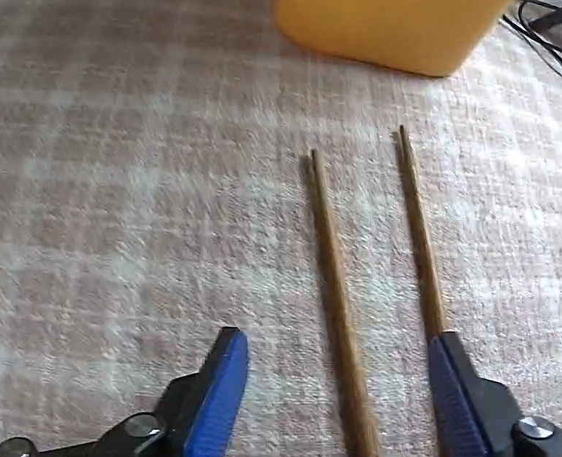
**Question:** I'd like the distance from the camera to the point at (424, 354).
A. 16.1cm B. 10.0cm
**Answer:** A. 16.1cm

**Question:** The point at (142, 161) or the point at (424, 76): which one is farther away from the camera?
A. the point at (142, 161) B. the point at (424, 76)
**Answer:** B. the point at (424, 76)

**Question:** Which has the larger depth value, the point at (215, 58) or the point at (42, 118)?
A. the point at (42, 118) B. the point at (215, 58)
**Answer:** B. the point at (215, 58)

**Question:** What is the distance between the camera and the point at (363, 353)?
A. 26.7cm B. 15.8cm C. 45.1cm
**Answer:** B. 15.8cm

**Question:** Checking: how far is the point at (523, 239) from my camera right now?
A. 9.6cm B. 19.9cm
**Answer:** B. 19.9cm

